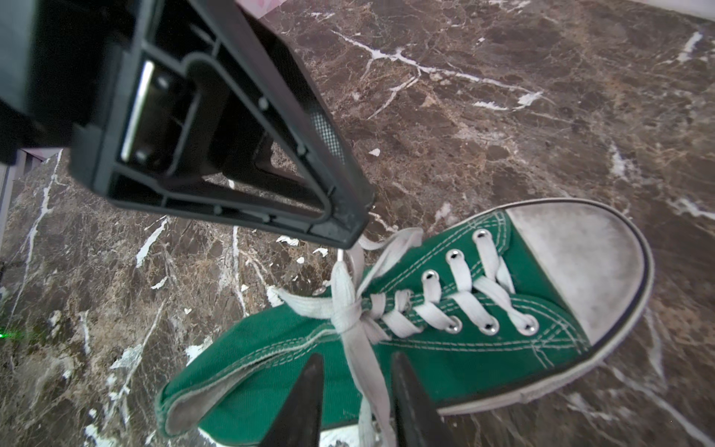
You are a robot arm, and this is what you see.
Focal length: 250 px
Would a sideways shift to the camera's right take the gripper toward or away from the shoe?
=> toward
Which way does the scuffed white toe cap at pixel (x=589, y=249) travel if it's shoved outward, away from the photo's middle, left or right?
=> right
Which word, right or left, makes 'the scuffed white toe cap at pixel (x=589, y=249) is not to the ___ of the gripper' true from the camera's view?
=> left
